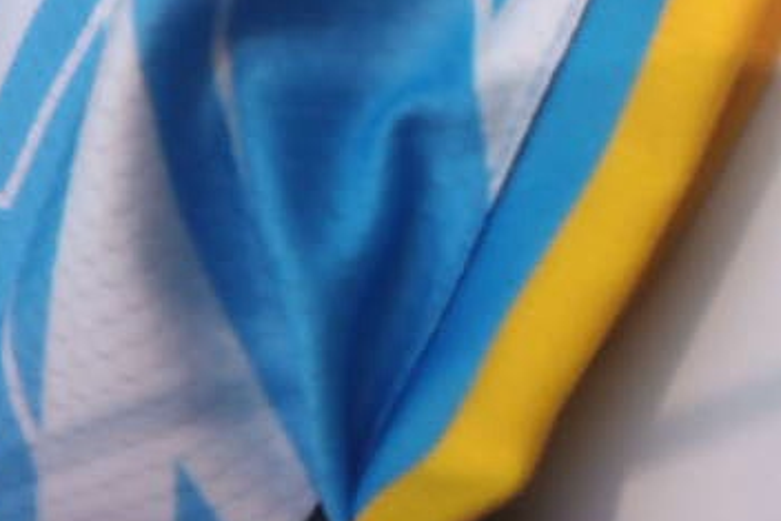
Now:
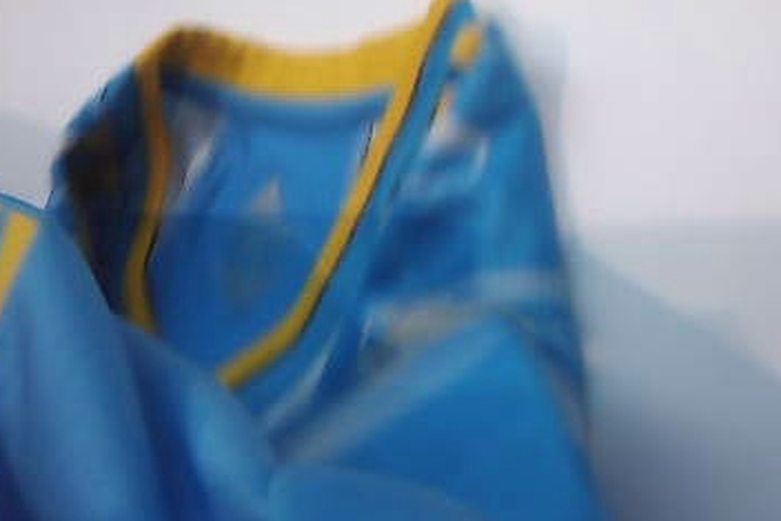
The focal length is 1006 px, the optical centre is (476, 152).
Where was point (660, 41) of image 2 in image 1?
out of view
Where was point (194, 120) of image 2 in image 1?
out of view
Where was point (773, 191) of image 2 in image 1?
out of view
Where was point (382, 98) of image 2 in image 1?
out of view
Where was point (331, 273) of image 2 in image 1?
out of view
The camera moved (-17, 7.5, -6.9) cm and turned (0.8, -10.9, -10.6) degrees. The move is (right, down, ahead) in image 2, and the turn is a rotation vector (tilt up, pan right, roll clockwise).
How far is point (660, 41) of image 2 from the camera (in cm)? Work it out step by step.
Same point in image 1: out of view, so can't triangulate
Depth by eye ≈ 26.8 cm
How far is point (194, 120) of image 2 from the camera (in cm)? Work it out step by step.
Same point in image 1: out of view, so can't triangulate
Depth by eye ≈ 35.9 cm
